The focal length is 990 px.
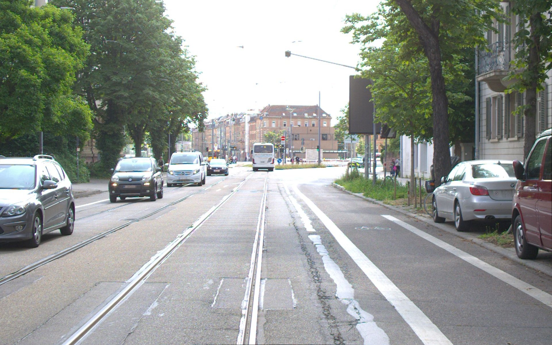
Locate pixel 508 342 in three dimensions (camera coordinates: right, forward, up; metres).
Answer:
(1.97, 8.27, -1.45)

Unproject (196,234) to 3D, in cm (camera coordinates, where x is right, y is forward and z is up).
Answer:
(-156, 1983, -130)

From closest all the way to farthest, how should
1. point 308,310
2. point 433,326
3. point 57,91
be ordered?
1. point 433,326
2. point 308,310
3. point 57,91

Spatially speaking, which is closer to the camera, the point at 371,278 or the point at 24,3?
the point at 371,278

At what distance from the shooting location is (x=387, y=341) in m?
8.15

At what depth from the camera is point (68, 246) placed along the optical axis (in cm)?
1649

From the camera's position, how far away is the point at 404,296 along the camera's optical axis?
10946mm

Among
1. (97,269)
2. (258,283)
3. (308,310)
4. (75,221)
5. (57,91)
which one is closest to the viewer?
(308,310)

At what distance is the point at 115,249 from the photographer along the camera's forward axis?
15980mm

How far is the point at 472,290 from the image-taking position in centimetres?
1164

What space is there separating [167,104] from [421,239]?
57276 mm

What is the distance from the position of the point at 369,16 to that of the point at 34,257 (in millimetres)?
31090

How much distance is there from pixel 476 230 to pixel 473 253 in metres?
4.04

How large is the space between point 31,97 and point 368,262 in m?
28.1

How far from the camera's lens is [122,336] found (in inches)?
323

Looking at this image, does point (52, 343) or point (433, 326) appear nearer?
point (52, 343)

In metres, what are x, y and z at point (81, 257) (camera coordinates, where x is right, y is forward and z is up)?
(-2.86, 14.64, -1.31)

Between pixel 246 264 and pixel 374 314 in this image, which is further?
pixel 246 264

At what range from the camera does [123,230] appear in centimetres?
2036

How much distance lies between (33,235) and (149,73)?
2108 inches

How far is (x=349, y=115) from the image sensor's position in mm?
58892

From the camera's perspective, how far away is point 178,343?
316 inches

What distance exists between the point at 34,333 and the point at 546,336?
445 cm
